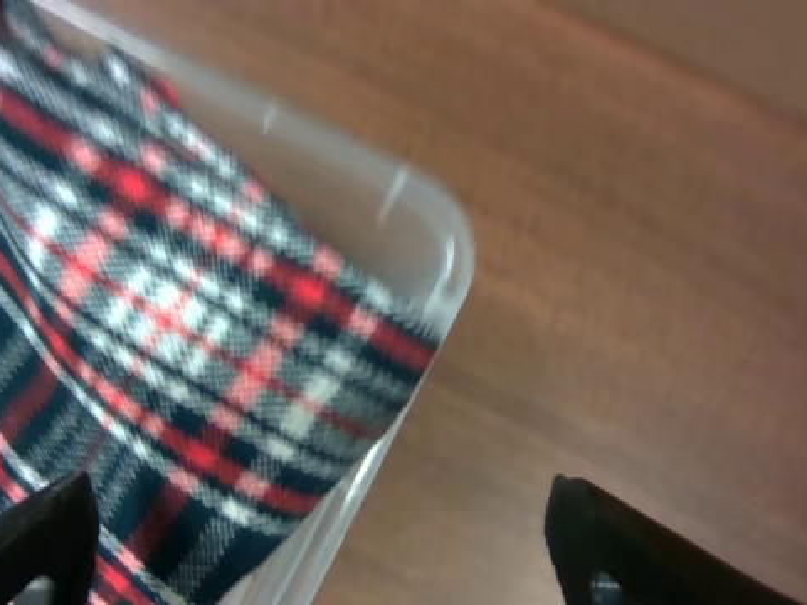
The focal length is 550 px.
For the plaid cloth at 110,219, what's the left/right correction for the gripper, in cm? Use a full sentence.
The lateral move that lines the hand up with the plaid cloth is 7.2 cm to the left.
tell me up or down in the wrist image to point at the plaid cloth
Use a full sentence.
Aiming the end effector at the plaid cloth requires, in the camera image, a move up.
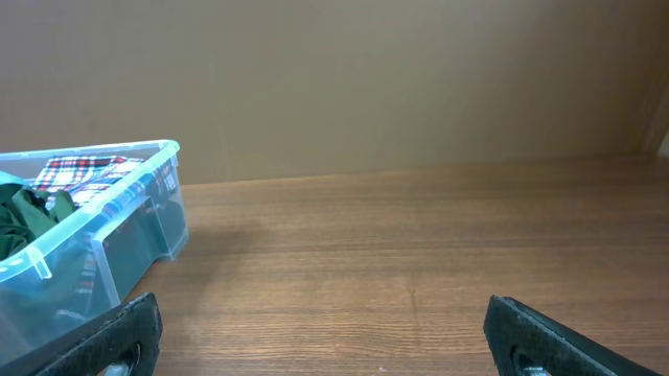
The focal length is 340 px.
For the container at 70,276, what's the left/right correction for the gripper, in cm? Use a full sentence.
The lateral move that lines the hand up with the container is 21.5 cm to the left.
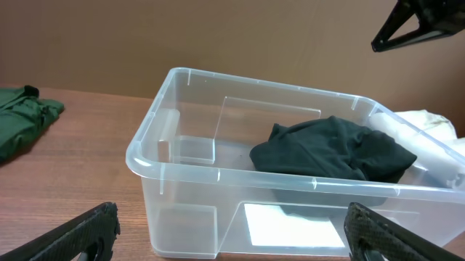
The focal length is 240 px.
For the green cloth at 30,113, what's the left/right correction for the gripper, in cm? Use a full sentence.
The lateral move that lines the hand up with the green cloth at 30,113 is 33.1 cm to the left.
